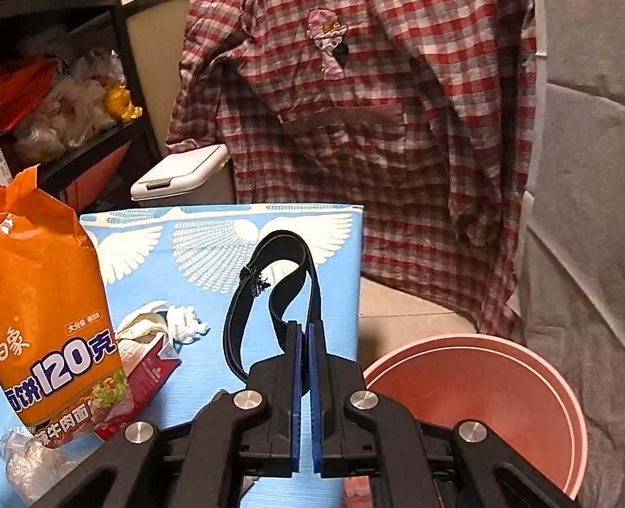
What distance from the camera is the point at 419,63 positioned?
46.9 centimetres

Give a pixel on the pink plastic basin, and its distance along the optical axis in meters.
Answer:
[502,387], 0.340 meters

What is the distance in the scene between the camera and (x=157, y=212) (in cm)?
54.5

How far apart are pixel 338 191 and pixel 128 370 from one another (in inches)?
25.57

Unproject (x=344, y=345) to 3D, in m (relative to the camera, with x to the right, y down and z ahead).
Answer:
(0.029, 0.082, 0.307)

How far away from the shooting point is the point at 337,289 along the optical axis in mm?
372

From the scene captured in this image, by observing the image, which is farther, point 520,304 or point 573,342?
point 520,304

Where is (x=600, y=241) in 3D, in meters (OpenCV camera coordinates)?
(0.274, -0.011, 0.249)

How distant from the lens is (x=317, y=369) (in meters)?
0.093

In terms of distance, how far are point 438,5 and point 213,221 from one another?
0.468 metres

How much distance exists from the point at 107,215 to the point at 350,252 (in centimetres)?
43.4

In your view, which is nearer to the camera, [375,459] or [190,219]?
[375,459]

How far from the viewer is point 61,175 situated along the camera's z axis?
537 mm

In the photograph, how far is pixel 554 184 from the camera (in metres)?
0.330

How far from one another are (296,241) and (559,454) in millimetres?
336

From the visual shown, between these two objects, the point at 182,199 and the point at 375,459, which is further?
the point at 182,199

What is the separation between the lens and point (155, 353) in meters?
0.291

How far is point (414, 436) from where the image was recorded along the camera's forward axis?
6.5cm
